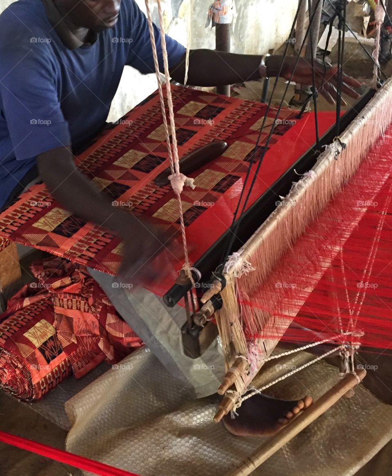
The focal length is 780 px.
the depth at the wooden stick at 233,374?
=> 1.81 m.
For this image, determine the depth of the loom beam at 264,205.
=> 1.99 m.
